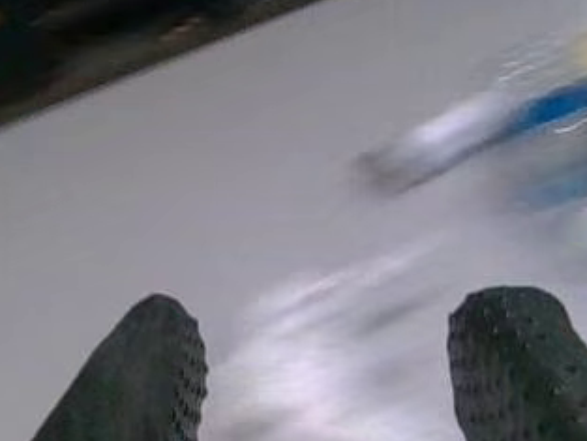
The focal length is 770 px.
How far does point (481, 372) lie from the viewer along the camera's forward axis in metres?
0.093

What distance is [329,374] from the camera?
0.302 m

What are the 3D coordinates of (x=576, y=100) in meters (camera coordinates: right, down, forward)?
(0.131, -0.055, 0.361)

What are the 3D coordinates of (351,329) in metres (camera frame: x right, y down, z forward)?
(0.025, 0.046, 0.324)

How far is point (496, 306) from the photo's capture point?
90 mm

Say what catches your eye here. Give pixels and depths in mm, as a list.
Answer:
- white scrap (316, 387): 297 mm

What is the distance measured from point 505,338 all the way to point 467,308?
0.015 metres

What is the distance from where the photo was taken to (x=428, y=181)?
419 mm

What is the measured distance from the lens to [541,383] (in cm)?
7.4

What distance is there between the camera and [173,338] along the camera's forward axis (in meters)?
0.095

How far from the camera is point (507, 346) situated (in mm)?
84

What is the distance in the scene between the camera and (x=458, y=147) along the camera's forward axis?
0.396m
